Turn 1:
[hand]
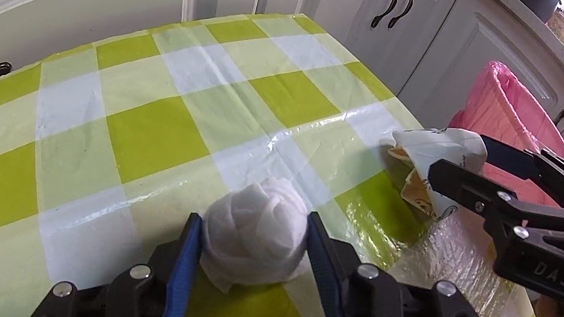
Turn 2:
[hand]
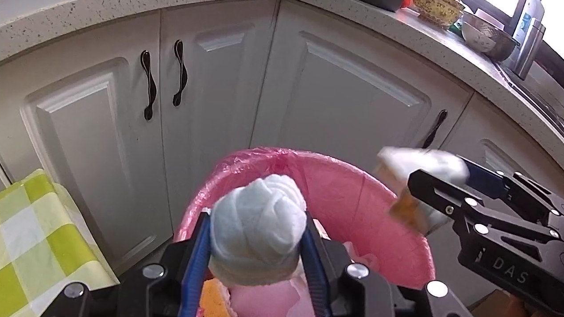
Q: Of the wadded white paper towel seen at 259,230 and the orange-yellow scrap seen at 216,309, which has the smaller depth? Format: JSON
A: {"result": "wadded white paper towel"}
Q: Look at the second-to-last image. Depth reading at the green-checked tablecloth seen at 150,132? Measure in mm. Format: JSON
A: {"result_mm": 165}
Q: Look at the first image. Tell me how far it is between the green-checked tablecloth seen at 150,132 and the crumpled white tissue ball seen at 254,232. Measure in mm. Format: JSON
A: {"result_mm": 102}
